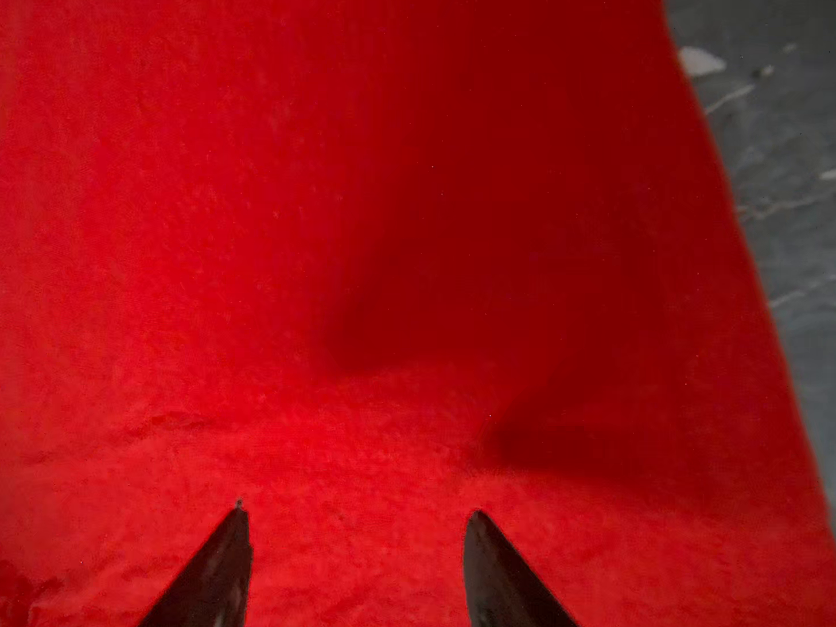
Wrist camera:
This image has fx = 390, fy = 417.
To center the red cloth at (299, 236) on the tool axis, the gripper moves 1.6 cm to the left and 5.3 cm up.
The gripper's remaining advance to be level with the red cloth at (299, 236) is 5.0 cm.
